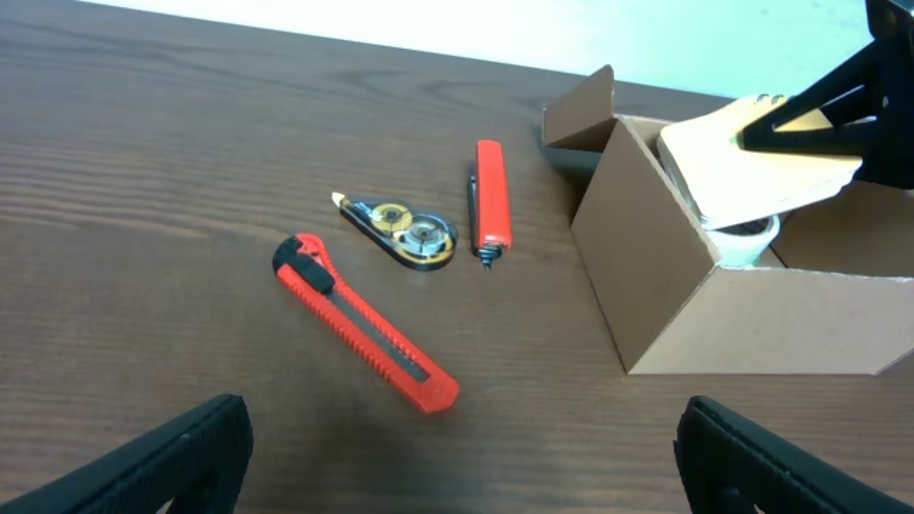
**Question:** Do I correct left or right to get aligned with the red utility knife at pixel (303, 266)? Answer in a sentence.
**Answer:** From the hand's current position, the red utility knife at pixel (303, 266) is to the left.

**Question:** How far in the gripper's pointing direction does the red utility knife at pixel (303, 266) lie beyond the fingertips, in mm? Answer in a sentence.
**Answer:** The remaining forward travel before the fingers are even with the red utility knife at pixel (303, 266) is 176 millimeters.

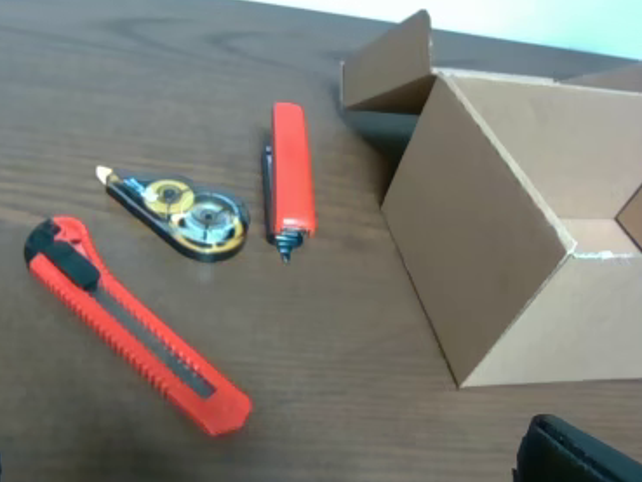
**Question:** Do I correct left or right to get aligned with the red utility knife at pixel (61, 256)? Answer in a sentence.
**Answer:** From the hand's current position, the red utility knife at pixel (61, 256) is to the left.

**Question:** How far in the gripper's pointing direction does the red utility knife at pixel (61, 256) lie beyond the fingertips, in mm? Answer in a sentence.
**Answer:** The remaining forward travel before the fingers are even with the red utility knife at pixel (61, 256) is 176 millimeters.

